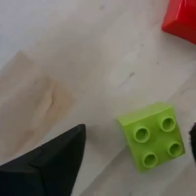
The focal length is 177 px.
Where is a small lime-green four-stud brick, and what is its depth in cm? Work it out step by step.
Location: (153, 135)
Edges: (128, 145), (178, 126)
Size in the image = √((178 - 128)² + (145 - 126)²) = 53 px
Real size ≈ 3.1 cm
Distance from the camera = focal length · real size / size in the image = 177 · 3.1 / 53 = 10.4 cm
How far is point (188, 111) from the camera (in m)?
0.126
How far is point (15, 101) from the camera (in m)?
0.102
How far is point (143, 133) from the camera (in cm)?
9.9
